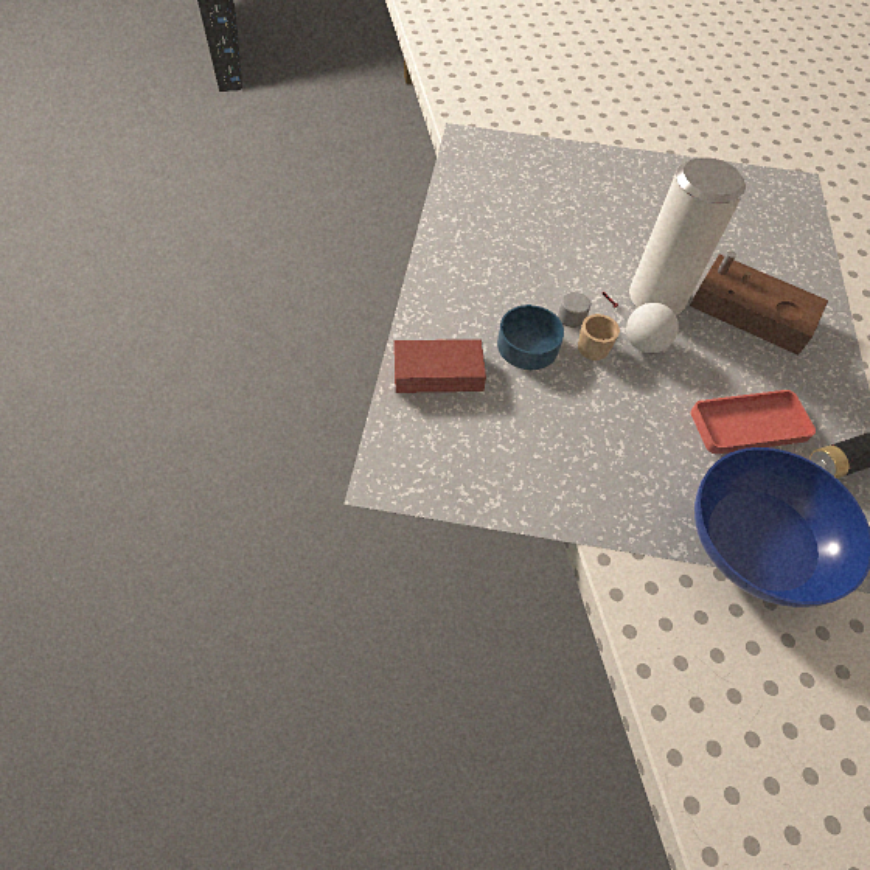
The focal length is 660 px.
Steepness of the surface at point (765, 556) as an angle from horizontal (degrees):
0 deg
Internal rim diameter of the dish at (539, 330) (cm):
5.1 cm
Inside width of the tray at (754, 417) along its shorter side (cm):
4.2 cm
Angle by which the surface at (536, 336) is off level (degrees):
0 deg
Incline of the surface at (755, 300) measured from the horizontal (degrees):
0 deg
